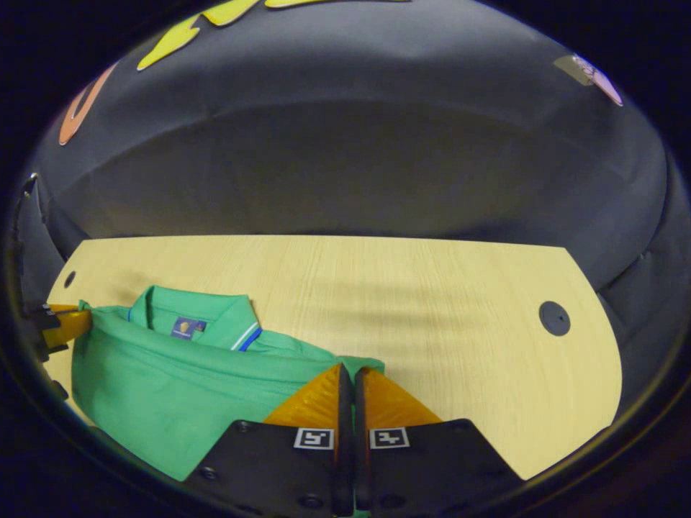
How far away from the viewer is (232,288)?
0.752ft

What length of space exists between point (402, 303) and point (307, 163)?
0.19 m

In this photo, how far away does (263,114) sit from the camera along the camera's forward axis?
0.559ft

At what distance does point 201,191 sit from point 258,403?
27.5cm

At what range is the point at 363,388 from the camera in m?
0.10

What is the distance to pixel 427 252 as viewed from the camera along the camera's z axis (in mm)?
270

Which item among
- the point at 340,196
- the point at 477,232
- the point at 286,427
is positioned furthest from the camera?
the point at 477,232

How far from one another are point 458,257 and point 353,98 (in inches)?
9.20

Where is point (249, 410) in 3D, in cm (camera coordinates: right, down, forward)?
(-7.6, 13.3, 13.0)

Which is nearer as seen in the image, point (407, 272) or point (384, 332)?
point (384, 332)

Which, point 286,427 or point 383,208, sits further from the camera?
point 383,208

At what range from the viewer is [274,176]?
23.2 centimetres

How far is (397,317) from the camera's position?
20.1cm

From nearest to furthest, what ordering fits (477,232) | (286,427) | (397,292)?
(286,427)
(397,292)
(477,232)

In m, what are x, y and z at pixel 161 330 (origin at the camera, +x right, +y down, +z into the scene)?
(-0.196, 0.084, 0.174)

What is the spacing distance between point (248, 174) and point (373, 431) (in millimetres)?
273

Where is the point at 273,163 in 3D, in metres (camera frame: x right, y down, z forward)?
(-0.077, -0.116, 0.218)

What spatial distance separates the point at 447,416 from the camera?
12.2 centimetres

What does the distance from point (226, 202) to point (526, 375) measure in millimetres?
398

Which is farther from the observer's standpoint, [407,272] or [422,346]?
[407,272]

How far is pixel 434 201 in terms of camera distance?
25.1 centimetres

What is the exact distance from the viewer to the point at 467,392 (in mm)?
136

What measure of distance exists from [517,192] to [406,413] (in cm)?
29.5
